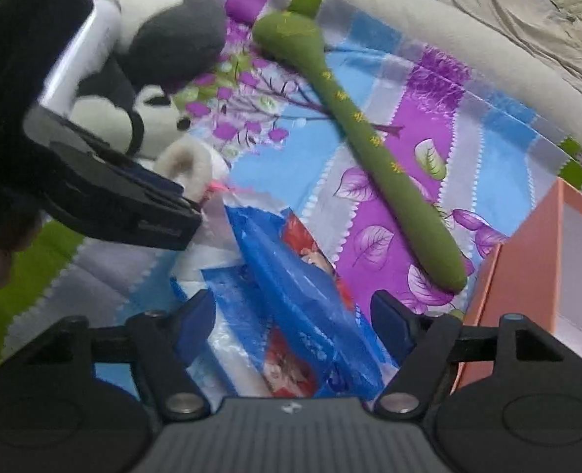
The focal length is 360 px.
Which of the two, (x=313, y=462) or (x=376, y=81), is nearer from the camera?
(x=313, y=462)

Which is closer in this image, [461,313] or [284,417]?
[284,417]

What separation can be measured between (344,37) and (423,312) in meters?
0.427

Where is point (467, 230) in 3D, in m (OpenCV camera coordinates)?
(0.171, -0.004, 0.328)

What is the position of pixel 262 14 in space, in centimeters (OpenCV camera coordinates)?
(-4.6, -34.7, 49.9)

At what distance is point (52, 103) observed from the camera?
241 mm

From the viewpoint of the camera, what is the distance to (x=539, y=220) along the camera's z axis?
23.0 centimetres

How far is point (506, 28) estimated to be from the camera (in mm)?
651

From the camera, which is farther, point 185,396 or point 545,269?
point 545,269

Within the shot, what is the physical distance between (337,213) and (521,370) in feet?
0.841

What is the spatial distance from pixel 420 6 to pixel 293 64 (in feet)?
0.872

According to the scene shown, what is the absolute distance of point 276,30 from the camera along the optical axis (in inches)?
17.13

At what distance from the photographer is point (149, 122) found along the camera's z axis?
0.277 metres

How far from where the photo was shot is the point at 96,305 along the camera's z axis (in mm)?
224

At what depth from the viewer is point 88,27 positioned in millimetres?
259

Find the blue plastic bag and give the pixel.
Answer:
[287,279]

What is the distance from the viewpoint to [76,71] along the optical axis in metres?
0.254

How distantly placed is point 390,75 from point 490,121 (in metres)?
0.155
